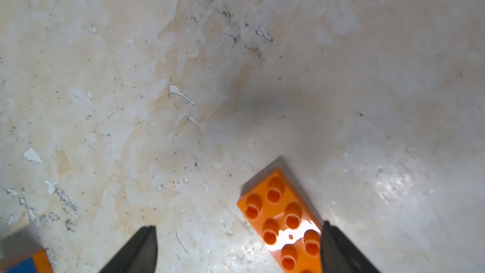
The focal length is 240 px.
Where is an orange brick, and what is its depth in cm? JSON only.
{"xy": [273, 207], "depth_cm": 13.5}
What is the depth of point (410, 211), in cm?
12.5
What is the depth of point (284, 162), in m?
0.14
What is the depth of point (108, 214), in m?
0.18
